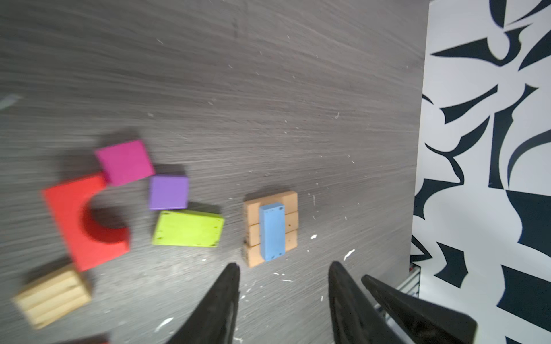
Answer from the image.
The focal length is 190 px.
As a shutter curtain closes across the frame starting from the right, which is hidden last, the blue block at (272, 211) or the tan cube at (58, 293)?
The tan cube.
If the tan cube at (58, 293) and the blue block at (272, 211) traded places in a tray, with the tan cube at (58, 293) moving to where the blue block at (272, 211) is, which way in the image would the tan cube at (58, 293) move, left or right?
Right.
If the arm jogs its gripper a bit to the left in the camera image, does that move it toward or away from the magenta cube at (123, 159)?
Toward.
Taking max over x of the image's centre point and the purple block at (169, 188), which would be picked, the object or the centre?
The centre.
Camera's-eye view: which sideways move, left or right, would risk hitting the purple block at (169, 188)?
Left.
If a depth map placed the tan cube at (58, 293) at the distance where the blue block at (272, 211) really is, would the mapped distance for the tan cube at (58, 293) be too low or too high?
Too high.
